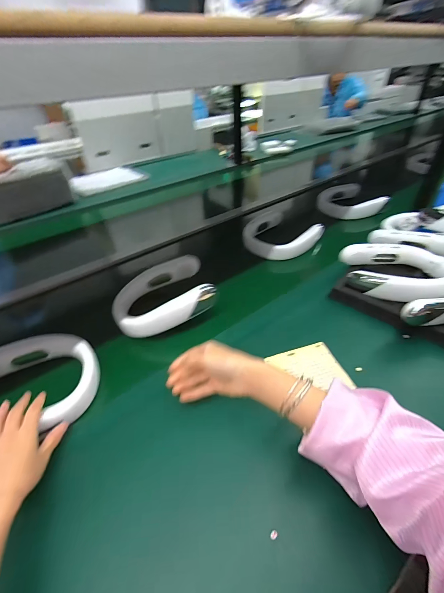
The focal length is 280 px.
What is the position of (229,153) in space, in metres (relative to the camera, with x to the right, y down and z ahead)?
(0.044, -0.798, 1.582)

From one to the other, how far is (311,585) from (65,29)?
1.939 ft

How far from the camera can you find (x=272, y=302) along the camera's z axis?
0.634m

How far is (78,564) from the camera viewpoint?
1.038 feet

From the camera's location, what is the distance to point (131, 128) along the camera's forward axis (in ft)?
4.758

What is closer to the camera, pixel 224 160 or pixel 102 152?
pixel 102 152

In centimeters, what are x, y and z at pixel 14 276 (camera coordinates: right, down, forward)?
(-87.5, -8.4, 119.3)

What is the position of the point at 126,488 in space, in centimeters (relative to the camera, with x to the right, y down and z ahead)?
(-12.7, 25.5, 37.7)

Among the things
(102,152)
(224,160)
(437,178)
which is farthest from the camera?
(224,160)

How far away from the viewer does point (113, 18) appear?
0.799 feet

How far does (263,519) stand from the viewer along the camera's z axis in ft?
1.174

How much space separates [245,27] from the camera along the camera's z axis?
1.095ft

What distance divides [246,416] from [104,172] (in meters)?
1.415

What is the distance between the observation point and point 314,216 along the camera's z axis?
1.097 meters

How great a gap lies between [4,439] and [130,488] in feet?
0.557

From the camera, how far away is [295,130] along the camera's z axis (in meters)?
1.988

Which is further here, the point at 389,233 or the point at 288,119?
the point at 288,119

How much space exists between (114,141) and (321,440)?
161.7cm

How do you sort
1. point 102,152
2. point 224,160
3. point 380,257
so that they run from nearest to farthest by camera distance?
point 380,257 → point 102,152 → point 224,160

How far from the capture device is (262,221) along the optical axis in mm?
869

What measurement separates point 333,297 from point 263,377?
330 millimetres

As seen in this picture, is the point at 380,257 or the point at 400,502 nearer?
the point at 400,502

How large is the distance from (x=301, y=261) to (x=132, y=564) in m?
0.721
